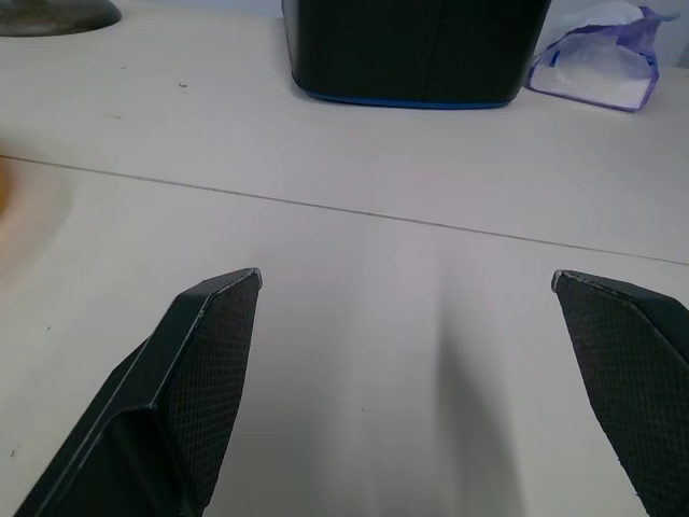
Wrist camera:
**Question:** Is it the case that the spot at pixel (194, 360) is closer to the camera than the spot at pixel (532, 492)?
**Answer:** yep

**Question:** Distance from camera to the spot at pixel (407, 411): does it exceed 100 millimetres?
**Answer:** yep

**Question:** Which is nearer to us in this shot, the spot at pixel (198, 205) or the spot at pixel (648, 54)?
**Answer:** the spot at pixel (198, 205)

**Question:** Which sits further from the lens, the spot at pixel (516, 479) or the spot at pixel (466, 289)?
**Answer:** the spot at pixel (466, 289)

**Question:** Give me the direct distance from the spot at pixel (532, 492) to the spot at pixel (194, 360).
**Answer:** approximately 108 millimetres

